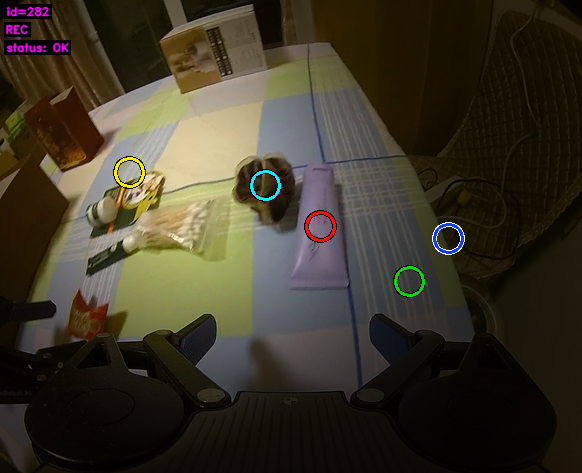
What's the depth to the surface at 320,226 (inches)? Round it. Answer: 9 inches from the camera.
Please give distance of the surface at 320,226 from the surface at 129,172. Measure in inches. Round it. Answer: Estimated: 12 inches.
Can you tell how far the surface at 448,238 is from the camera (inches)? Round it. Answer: Approximately 22 inches.
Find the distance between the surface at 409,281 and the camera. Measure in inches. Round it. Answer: I'd say 8 inches.
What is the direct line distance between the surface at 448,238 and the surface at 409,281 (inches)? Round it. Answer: Approximately 18 inches.
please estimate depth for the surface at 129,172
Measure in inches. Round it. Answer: The surface at 129,172 sits about 14 inches away.
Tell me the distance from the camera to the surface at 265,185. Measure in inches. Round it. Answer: 8 inches, roughly.
